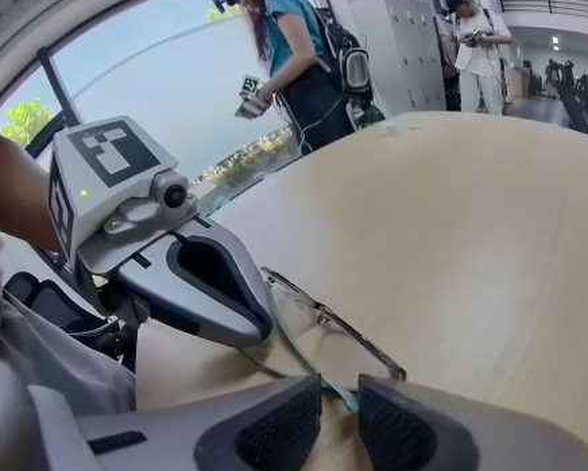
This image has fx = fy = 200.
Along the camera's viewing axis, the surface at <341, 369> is 0.117 meters out.
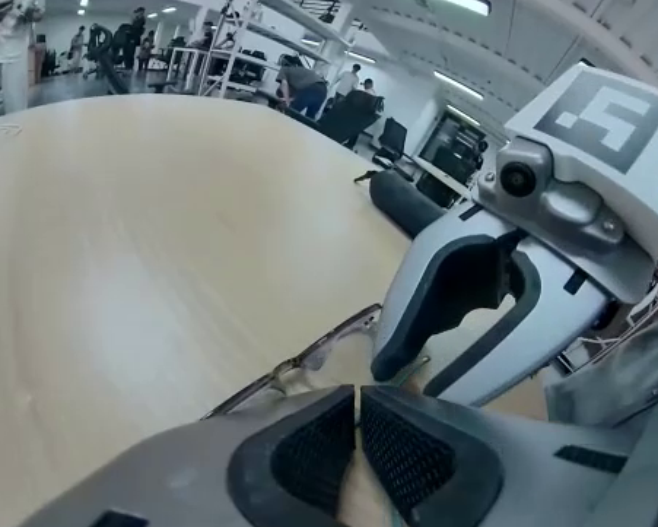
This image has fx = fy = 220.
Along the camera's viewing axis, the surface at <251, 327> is 0.127 meters out.
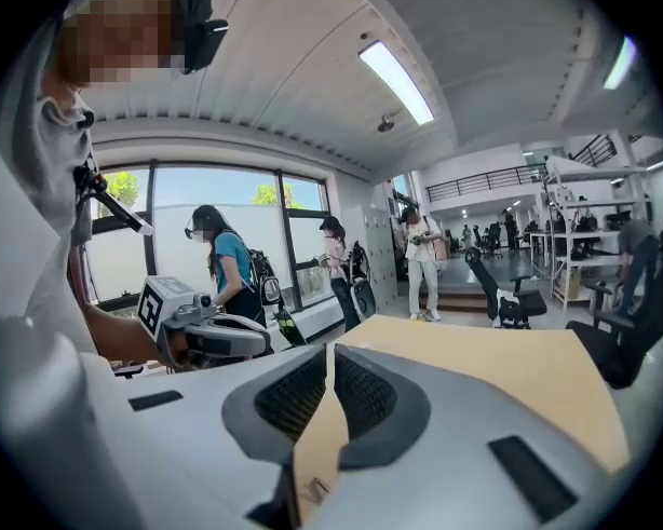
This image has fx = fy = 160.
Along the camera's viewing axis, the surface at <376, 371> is 0.069 meters out.
